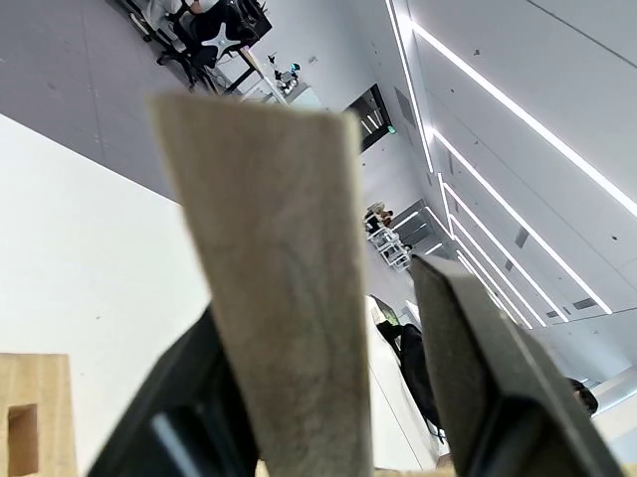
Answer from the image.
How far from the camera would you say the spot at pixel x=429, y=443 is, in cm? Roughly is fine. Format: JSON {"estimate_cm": 77}
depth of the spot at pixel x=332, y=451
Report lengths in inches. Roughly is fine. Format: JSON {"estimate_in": 3}
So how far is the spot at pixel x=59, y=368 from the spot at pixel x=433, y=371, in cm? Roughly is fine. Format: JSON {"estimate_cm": 22}
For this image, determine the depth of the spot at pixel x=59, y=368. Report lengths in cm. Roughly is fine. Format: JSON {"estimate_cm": 19}
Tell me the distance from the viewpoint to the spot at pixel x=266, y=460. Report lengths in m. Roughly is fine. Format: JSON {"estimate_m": 0.07}
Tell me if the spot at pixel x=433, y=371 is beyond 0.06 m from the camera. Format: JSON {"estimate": true}
